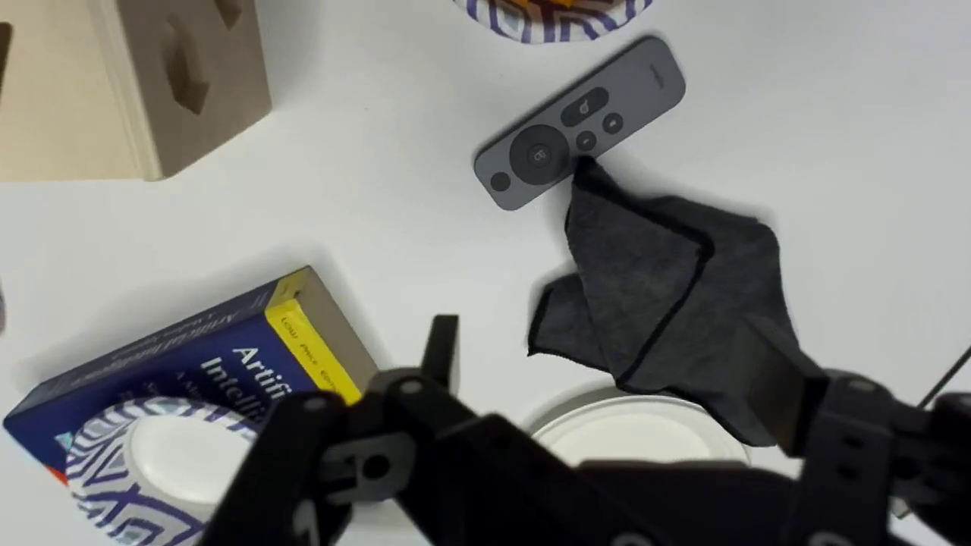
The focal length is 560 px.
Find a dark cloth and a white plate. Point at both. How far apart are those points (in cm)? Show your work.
Dark cloth: at (653, 280), depth ≈ 37.3 cm
White plate: at (638, 433), depth ≈ 46.9 cm
Difference across the image ≈ 13.1 cm
Depth difference = 46.9 - 37.3 = 9.6 cm
Straight-line distance = √(difference across the image² + depth difference²) = √(13.1² + 9.6²) = 16.2 cm
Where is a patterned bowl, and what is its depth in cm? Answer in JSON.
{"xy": [181, 459], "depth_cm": 40.6}
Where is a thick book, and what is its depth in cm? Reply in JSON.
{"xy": [227, 364], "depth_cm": 37.4}
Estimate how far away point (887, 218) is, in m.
0.397
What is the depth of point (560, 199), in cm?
37.8
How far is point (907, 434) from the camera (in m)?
0.111
